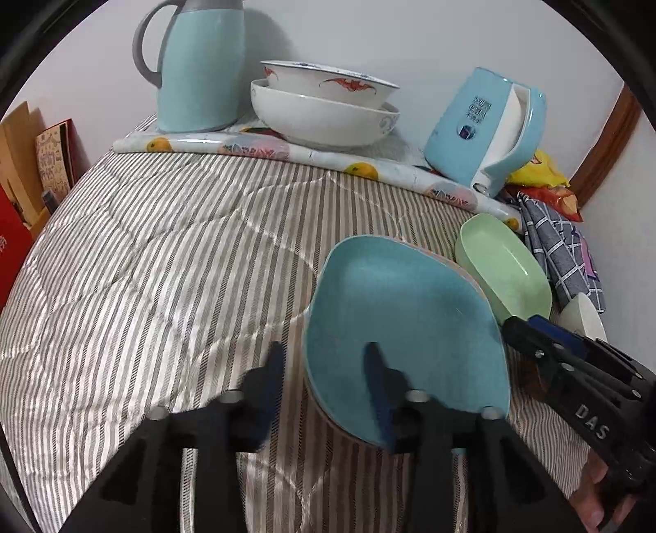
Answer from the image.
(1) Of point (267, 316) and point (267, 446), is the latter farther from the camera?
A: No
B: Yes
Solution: A
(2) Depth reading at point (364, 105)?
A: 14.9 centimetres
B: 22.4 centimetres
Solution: B
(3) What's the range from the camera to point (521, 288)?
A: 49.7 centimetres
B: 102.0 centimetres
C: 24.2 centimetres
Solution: C
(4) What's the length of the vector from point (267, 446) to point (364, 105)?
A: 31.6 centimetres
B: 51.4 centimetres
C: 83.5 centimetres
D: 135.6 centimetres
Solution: A
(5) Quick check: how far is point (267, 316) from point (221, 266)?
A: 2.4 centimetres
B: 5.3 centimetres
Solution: B
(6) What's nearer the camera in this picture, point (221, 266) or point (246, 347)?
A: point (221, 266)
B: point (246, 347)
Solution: B
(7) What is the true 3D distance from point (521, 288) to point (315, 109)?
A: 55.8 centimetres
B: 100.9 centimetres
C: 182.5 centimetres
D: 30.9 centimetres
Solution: D
